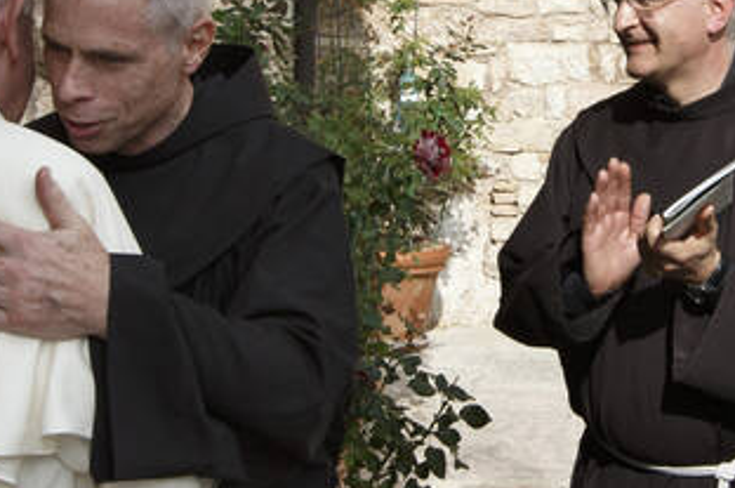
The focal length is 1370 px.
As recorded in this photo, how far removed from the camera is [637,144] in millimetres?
2810

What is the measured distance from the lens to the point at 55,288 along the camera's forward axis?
1.63 metres

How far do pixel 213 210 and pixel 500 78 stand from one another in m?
8.53

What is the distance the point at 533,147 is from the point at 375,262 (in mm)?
6188

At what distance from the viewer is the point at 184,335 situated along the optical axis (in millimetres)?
1718

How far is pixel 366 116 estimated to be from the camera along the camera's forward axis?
553cm

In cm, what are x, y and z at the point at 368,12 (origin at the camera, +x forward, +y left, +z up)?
(1040, -2, 173)

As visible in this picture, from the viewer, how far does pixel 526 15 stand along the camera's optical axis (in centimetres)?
1034

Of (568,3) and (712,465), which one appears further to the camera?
(568,3)

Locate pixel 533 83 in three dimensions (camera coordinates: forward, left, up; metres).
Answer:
(10.41, -1.27, 1.21)

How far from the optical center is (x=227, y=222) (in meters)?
2.03

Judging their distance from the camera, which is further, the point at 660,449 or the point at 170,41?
the point at 660,449

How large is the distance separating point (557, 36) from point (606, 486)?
7973mm

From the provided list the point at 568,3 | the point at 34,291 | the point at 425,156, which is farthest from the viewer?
the point at 568,3

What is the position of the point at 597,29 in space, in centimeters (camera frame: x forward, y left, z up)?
(1034, -174, 161)

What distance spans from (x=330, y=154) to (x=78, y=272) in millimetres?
619

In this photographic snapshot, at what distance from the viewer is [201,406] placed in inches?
67.8

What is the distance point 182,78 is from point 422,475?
1.95m

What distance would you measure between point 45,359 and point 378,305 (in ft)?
8.10

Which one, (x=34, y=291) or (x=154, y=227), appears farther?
(x=154, y=227)

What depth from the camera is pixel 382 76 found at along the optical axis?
400 inches

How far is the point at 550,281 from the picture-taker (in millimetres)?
2634

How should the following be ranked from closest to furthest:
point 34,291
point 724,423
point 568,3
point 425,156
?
point 34,291
point 724,423
point 425,156
point 568,3
